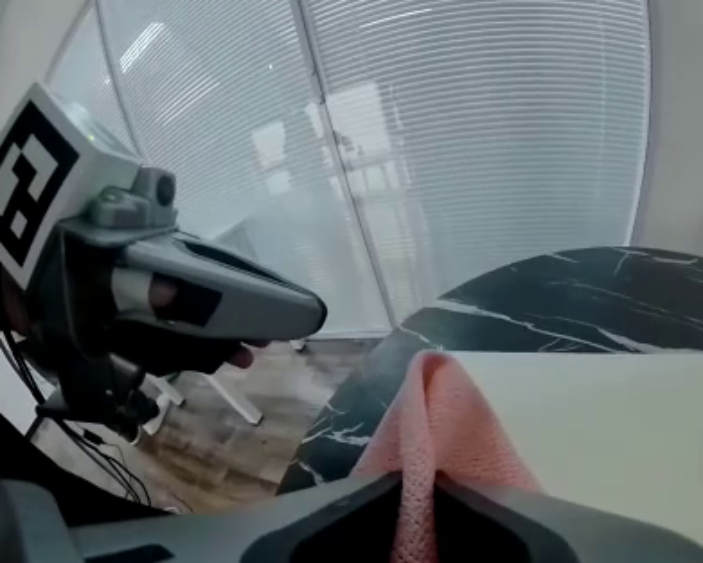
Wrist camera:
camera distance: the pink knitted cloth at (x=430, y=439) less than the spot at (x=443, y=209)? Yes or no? Yes
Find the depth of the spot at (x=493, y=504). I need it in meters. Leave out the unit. 0.054
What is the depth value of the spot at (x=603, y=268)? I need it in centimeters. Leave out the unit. 27.6
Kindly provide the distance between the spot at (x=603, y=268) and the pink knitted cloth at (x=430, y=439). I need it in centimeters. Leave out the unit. 37.3
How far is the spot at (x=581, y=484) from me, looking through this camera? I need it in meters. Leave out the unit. 0.071
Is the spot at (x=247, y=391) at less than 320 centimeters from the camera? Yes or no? Yes
